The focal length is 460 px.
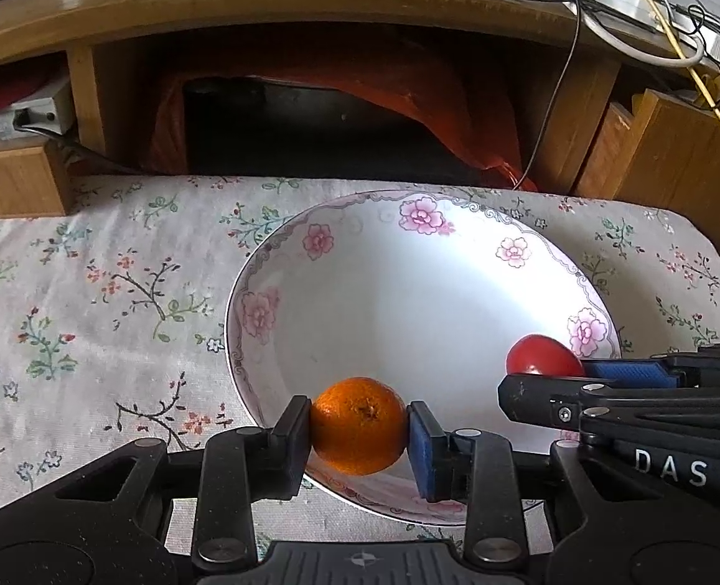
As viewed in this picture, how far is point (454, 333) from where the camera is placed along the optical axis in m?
0.23

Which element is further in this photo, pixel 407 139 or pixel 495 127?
pixel 495 127

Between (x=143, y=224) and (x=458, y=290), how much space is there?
198 mm

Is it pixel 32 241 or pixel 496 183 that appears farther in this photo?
pixel 496 183

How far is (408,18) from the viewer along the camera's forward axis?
0.26 m

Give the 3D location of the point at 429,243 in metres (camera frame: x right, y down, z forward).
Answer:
(0.039, -0.028, 0.261)

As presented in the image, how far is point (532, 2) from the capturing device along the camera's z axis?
0.876 ft

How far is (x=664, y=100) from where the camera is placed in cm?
26.9

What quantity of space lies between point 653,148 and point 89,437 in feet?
1.35

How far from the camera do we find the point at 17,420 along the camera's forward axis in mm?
170

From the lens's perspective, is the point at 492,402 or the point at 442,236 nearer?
the point at 492,402

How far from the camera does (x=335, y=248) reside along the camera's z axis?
248 mm

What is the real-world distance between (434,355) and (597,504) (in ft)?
0.51

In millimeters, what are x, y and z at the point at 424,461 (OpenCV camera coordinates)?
(16, 42, 111)

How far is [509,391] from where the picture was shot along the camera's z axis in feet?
0.55

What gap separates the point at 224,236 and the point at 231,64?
161mm

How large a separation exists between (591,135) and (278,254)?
33.8 cm

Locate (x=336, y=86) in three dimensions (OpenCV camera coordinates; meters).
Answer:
(-0.018, -0.157, 0.331)

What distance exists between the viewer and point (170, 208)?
0.942 ft

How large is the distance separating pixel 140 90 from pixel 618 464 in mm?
382

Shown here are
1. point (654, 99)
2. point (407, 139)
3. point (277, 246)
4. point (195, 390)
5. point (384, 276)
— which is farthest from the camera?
point (407, 139)

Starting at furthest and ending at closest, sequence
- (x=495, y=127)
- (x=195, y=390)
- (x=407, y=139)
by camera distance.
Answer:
(x=495, y=127)
(x=407, y=139)
(x=195, y=390)

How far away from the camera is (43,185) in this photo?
0.25m
